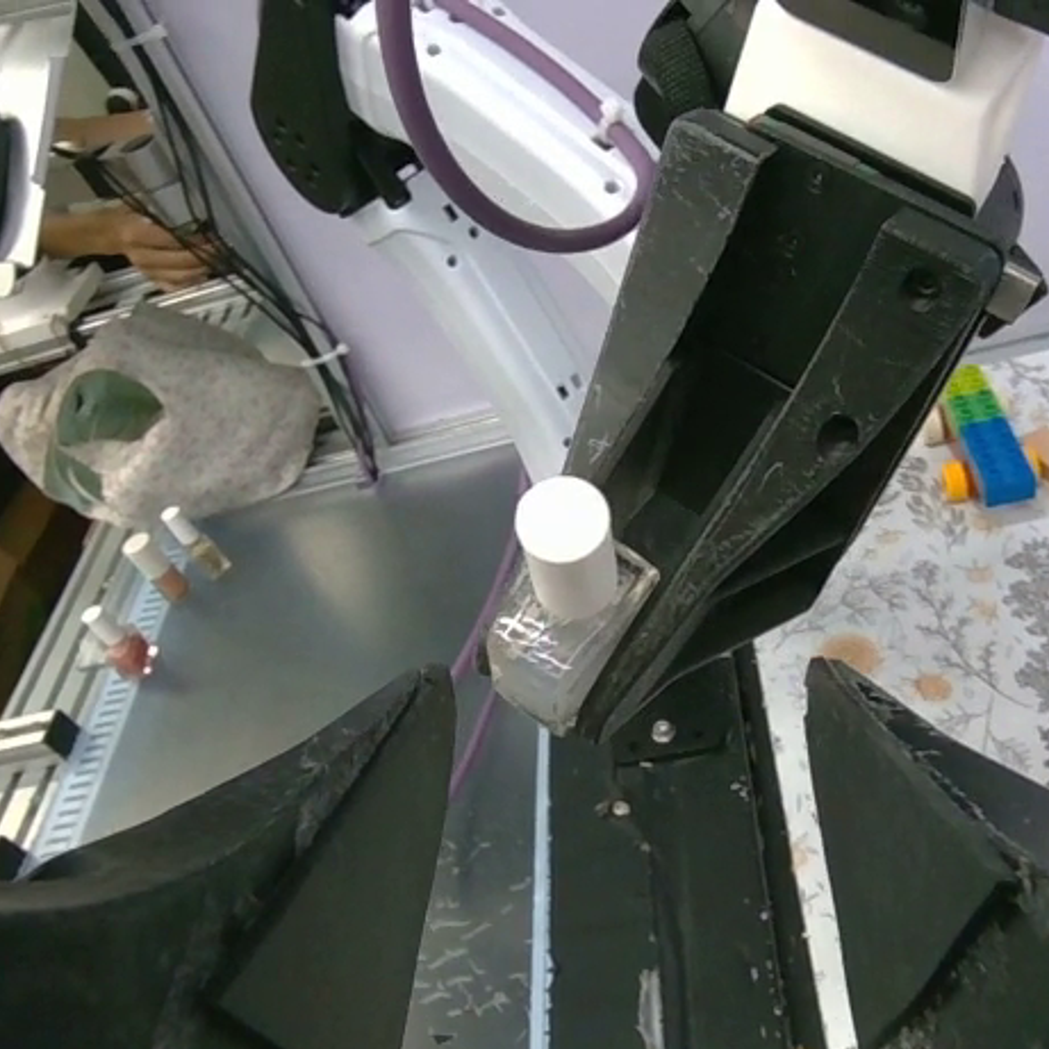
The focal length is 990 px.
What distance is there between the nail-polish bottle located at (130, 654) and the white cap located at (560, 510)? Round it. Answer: 28 inches.
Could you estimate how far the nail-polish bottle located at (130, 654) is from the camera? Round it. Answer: 30 inches.
